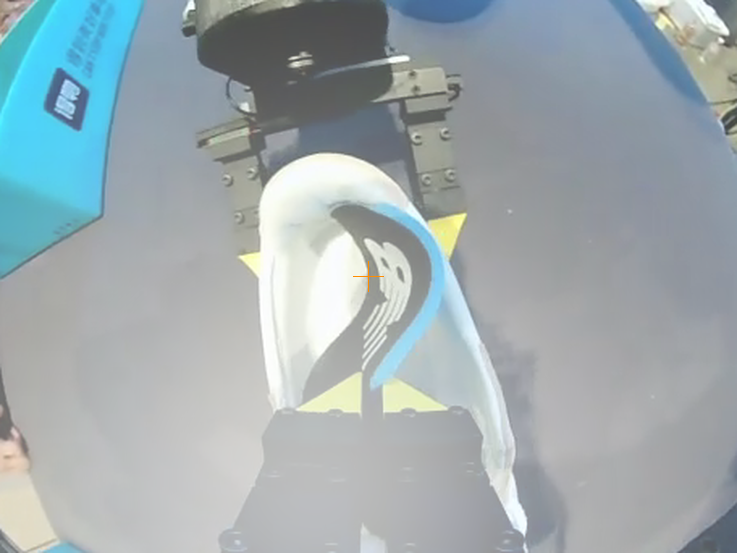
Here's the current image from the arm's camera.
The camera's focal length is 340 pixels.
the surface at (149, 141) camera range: 25.3 centimetres
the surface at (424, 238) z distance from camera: 11.1 centimetres
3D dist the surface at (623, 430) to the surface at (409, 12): 38.7 centimetres
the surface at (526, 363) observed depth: 19.8 centimetres
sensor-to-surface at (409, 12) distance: 23.7 centimetres
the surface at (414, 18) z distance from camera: 23.5 centimetres
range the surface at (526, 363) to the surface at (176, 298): 25.0 centimetres
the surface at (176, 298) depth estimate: 23.1 centimetres
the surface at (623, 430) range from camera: 18.1 centimetres
